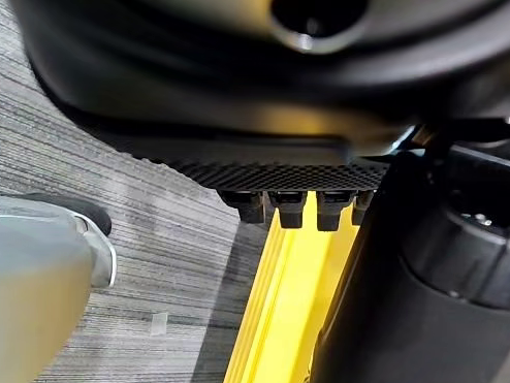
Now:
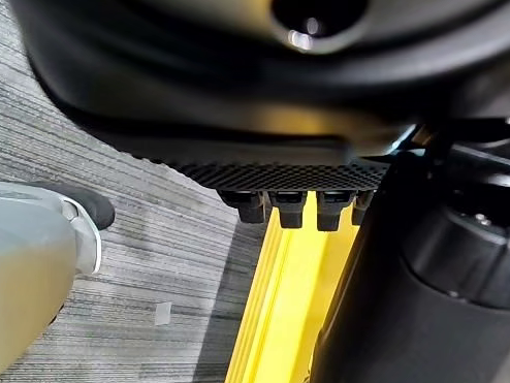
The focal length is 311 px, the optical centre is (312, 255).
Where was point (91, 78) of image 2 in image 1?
on the gripper
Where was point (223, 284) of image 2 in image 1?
[221, 293]
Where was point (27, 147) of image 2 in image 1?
[22, 158]
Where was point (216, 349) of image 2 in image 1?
[213, 358]
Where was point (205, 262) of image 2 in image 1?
[204, 272]
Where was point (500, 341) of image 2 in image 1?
on the gripper
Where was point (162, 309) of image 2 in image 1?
[159, 319]
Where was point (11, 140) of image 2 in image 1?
[6, 152]
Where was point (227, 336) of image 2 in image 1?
[224, 345]
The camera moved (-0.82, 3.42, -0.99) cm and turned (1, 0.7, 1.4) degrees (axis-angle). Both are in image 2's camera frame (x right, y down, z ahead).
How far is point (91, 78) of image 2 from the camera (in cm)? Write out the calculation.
In image 1: it moves with the camera, so can't triangulate
Estimated depth ≈ 4.8 cm
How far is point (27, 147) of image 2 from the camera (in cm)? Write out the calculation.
In image 1: (22, 158)
Lens distortion: small
Corrected for the turn = (22, 158) rotated by (-1, -0.7, -1.4) degrees = (14, 170)
Shift in y = 170 - 147 = 23 px
Pixels from centre = 170 - 255 = -85 px
Depth = (focal length · move down - pixels from centre · move ahead) / shift = (311 · 3.42 - (-85) · (-0.99)) / 23 = (1063.62 - 84.15) / 23 = 979.47 / 23 = 42.6 cm
